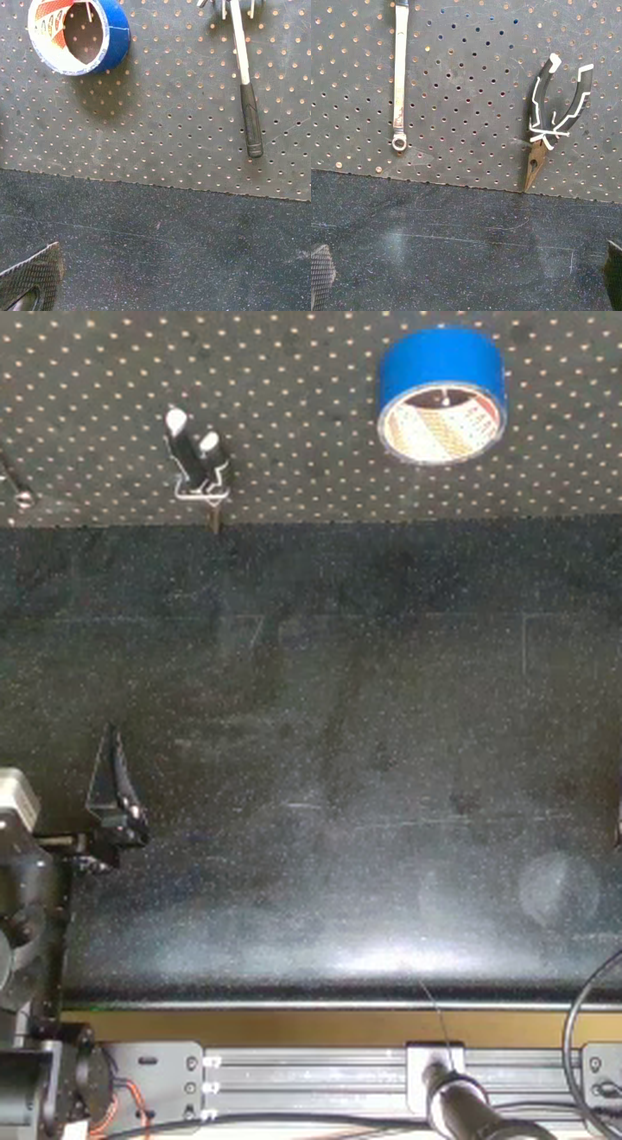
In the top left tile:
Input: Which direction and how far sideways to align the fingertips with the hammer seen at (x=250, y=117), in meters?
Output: 0.059 meters to the right
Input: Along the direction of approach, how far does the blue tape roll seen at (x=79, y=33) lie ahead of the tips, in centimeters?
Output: 28.3 centimeters
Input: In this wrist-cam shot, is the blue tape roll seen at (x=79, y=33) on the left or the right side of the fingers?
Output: left
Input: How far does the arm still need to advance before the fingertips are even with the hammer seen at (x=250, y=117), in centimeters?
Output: 24.0 centimeters
